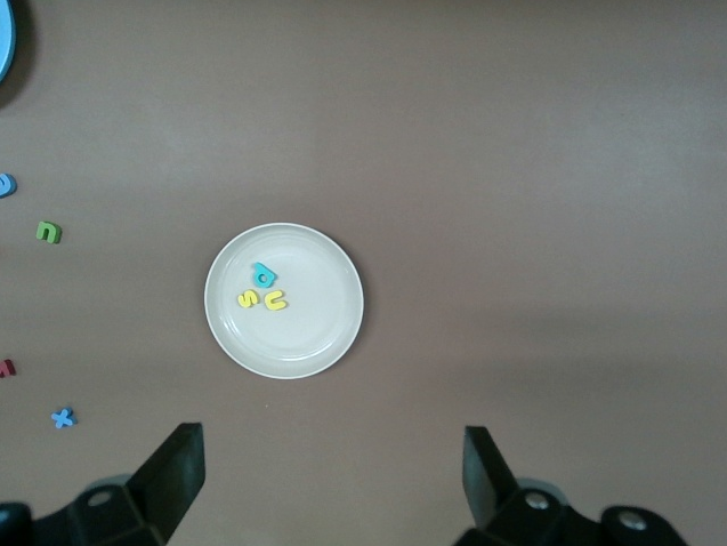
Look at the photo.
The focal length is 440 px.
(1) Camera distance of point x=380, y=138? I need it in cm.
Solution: The depth is 54 centimeters.
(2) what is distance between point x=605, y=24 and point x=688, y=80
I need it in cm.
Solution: Approximately 12 centimeters.
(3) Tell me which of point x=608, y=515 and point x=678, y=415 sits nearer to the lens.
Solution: Point x=608, y=515.
